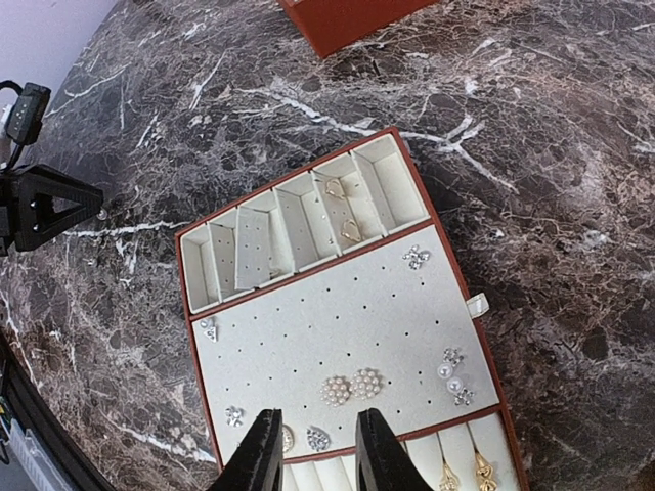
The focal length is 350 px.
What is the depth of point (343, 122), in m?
0.223
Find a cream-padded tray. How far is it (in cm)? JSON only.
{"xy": [383, 316], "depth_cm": 15.7}
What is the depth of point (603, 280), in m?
0.139
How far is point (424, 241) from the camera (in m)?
0.158
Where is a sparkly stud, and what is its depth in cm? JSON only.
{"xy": [335, 393], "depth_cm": 15.1}
